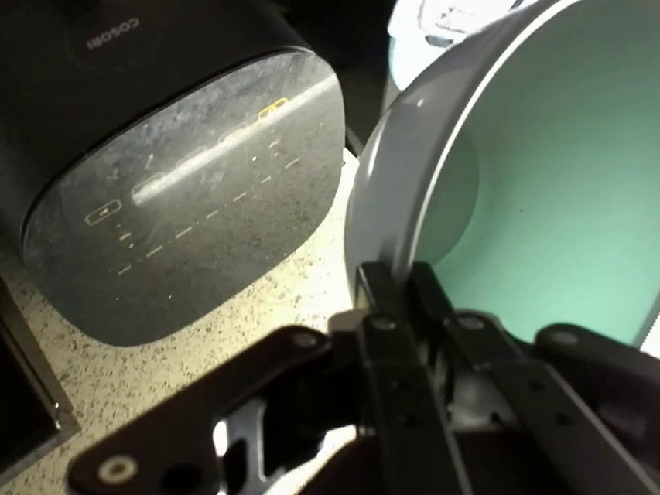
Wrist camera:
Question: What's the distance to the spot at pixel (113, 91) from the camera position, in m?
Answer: approx. 0.324 m

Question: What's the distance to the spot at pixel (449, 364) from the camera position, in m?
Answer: approx. 0.126 m

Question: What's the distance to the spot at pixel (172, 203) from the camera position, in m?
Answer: approx. 0.385 m

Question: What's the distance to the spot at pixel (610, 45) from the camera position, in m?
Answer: approx. 0.203 m

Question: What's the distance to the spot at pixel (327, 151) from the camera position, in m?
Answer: approx. 0.473 m

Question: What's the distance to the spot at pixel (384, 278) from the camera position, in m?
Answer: approx. 0.158 m

